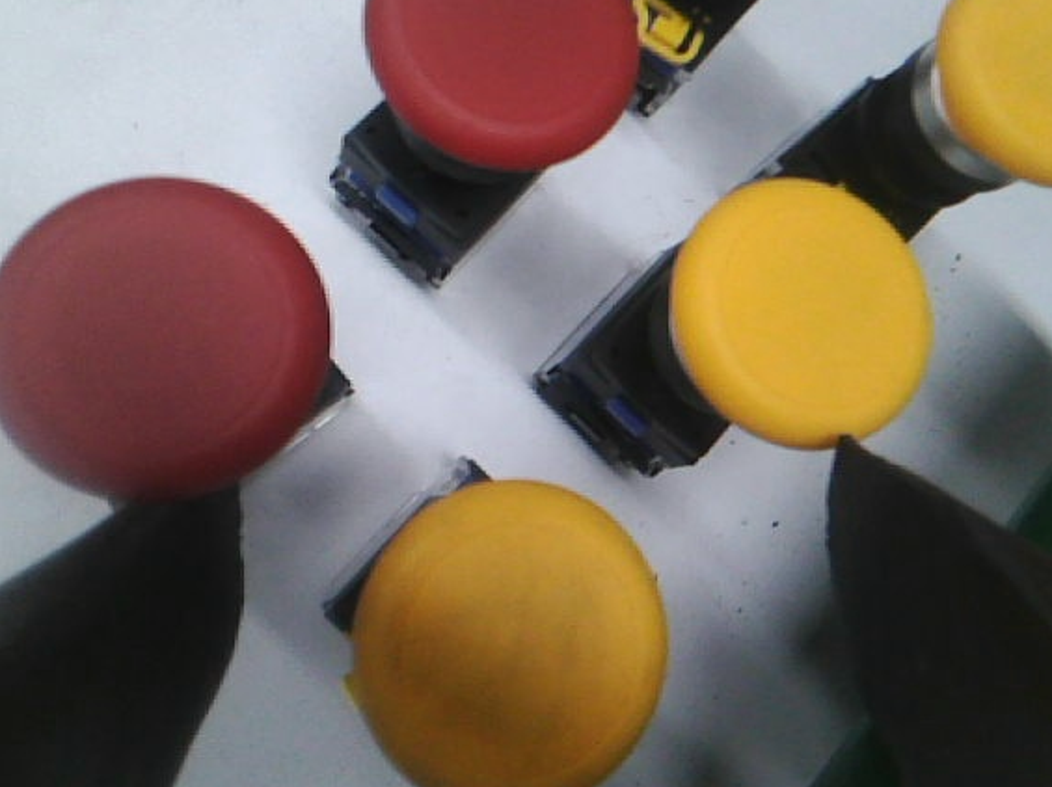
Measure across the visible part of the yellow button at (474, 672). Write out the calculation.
Real span: about 3.8 cm
Edge pixels: (389, 758), (621, 527)
Span in pixels = sqrt((621 - 389)^2 + (758 - 527)^2) = 327 px
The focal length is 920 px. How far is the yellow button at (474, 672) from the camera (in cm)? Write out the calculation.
Depth = focal length * real span / span in pixels = 920 * 3.8 / 327 = 10.7 cm
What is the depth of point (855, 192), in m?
0.18
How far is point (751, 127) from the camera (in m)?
0.22
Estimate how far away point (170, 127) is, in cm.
18.5
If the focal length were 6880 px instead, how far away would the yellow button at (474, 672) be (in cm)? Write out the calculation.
Depth = focal length * real span / span in pixels = 6880 * 3.8 / 327 = 80.0 cm
